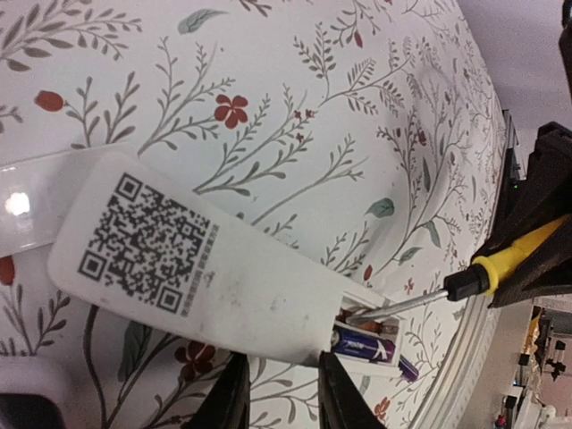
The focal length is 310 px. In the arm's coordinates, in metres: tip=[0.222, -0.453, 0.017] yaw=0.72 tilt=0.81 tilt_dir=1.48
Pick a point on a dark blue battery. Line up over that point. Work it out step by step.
Dark blue battery: pixel (350, 343)
Where the gripper would land: (284, 364)
Offset right in the image ≈ 0.027 m
Offset up in the image ≈ 0.003 m
Image right, in the arm's axes = (cos(yaw), sin(yaw)) = (cos(0.72), sin(0.72)) = (0.752, 0.659)
Image up, in the arm's axes = (-sin(yaw), cos(yaw)) = (-0.659, 0.752)
Move = offset right × image right + offset up × image up = 0.027 × (0.752, 0.659) + 0.003 × (-0.659, 0.752) = (0.018, 0.020) m
New position = tip + move = (0.222, -0.453) + (0.018, 0.020) = (0.240, -0.433) m
Distance to move = √(0.018² + 0.020²) = 0.027 m
Lined up already (within 0.02 m)? 0.027 ≥ 0.02, so no
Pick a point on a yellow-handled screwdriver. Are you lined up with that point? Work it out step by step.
Yellow-handled screwdriver: pixel (487, 272)
Where the gripper would land: (284, 364)
Offset right in the image ≈ 0.082 m
Offset up in the image ≈ 0.027 m
Image right, in the arm's axes = (cos(yaw), sin(yaw)) = (cos(0.72), sin(0.72)) = (0.752, 0.659)
Image up, in the arm's axes = (-sin(yaw), cos(yaw)) = (-0.659, 0.752)
Move = offset right × image right + offset up × image up = 0.082 × (0.752, 0.659) + 0.027 × (-0.659, 0.752) = (0.044, 0.074) m
New position = tip + move = (0.222, -0.453) + (0.044, 0.074) = (0.266, -0.379) m
Distance to move = √(0.044² + 0.074²) = 0.086 m
Lined up (within 0.02 m)? 0.086 ≥ 0.02, so no
